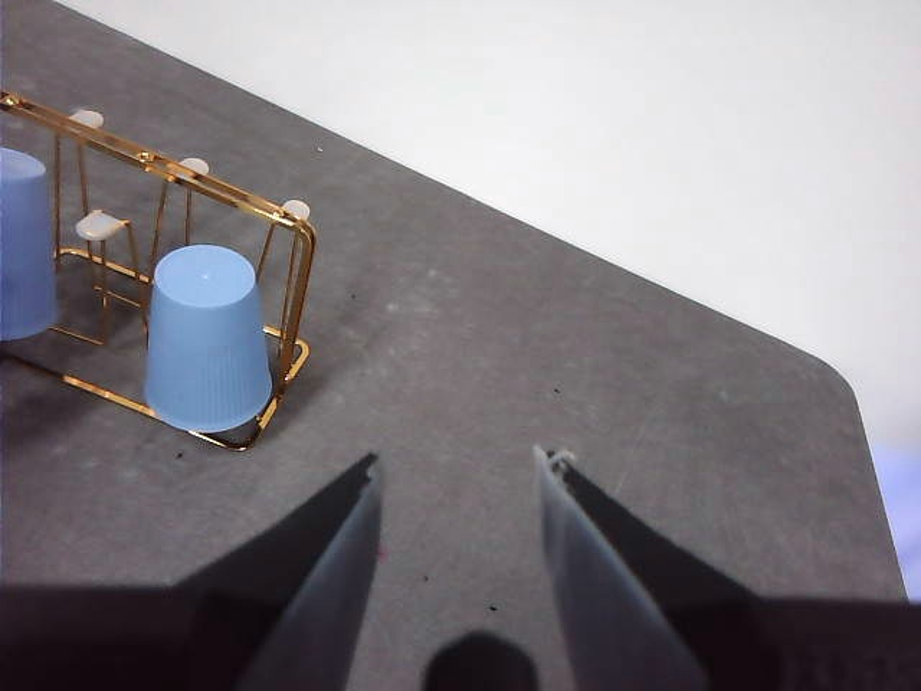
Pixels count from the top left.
So is the blue cup seen at (x=209, y=380) left of the fingers, or right of them?
=> left
How far in the gripper's pointing direction does the blue cup seen at (x=209, y=380) lie beyond the fingertips, in millimeters? Roughly is fine. Leave out the unit.
=> 257
